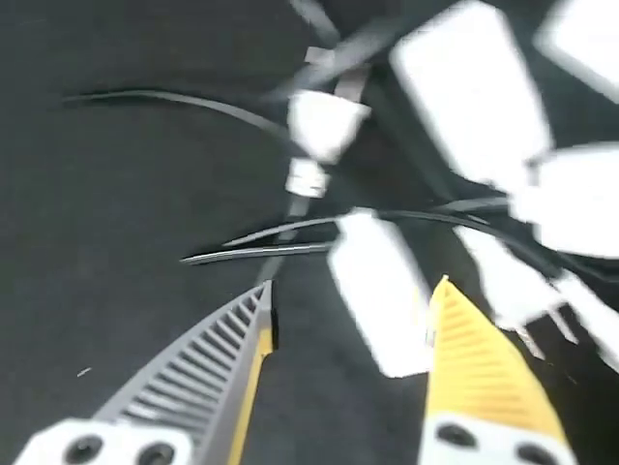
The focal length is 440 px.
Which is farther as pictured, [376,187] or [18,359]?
[18,359]

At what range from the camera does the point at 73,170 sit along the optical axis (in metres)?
0.194

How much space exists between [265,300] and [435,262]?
82 millimetres

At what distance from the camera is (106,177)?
0.192m

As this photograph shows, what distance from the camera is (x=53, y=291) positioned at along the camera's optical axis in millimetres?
205

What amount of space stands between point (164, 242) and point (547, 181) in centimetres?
15.1

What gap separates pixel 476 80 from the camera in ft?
0.481

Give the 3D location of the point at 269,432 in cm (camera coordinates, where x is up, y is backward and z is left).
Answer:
(-9.1, -19.6, 1.3)

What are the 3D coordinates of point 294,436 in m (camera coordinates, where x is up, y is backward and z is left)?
(-0.092, -0.194, 0.002)

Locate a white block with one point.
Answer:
[382,310]

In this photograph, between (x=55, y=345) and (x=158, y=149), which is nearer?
(x=158, y=149)

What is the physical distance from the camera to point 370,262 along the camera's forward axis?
16.4cm

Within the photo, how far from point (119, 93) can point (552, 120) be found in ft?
0.554

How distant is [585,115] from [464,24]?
2.20 inches

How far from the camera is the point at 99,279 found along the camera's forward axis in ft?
0.655

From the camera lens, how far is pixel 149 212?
0.626ft

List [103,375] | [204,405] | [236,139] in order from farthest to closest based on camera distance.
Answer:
[103,375] > [236,139] > [204,405]

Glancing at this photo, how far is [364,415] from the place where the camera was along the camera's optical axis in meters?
0.187
